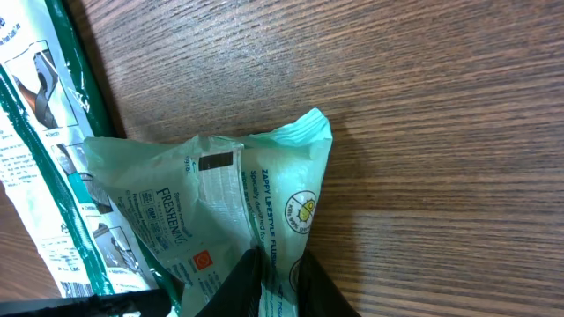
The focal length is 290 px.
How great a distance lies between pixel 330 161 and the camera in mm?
103

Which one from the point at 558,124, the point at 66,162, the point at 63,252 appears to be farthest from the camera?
the point at 63,252

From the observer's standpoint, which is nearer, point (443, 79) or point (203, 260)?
point (443, 79)

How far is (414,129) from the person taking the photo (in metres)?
0.087

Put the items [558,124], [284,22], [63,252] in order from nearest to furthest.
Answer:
[558,124]
[284,22]
[63,252]

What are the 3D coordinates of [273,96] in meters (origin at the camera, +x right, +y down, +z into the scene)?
(-0.002, -0.022, 0.103)

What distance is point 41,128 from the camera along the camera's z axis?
0.158m

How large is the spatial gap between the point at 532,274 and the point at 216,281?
0.104 m

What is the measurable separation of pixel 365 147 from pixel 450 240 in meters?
0.042

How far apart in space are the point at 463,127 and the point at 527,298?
0.201 feet

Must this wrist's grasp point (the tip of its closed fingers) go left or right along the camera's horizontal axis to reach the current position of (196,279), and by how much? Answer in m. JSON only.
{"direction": "left", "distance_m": 0.031}

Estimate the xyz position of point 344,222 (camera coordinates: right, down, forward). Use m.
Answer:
(0.025, 0.025, 0.110)

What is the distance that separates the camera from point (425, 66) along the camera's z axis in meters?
0.080

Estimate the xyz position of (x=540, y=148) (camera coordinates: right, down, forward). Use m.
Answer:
(0.070, -0.003, 0.075)

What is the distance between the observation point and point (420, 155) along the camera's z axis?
0.089 m

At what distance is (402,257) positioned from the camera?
10.5 cm

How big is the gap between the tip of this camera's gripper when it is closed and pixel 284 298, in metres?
0.011

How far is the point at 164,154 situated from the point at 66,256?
0.166 m

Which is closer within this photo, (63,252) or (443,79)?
(443,79)

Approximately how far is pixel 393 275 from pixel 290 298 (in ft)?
0.145

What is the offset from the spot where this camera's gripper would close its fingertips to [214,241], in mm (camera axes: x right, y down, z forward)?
(-23, -5, 7)

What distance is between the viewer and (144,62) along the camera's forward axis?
0.124 m

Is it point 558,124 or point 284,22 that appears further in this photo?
point 284,22

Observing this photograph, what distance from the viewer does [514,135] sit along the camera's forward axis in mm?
77

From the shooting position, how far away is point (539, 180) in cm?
7.8

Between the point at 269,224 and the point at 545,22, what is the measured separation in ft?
0.279

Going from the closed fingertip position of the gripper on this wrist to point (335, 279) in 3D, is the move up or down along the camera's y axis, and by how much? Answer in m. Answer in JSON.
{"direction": "down", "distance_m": 0.018}
